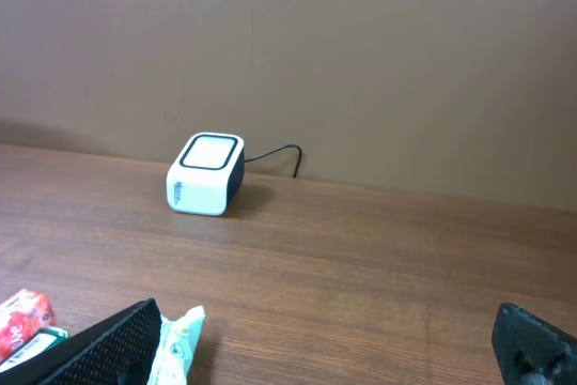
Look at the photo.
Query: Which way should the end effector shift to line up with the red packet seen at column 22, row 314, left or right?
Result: Left
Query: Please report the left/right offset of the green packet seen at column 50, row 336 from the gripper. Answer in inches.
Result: Left: 8.3 inches
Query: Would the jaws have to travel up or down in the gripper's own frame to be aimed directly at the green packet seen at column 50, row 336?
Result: Down
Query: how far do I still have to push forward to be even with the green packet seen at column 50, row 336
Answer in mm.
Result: 118 millimeters
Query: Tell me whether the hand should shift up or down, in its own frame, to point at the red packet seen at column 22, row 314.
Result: Down
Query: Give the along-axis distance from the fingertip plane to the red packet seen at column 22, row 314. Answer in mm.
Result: 122 millimeters
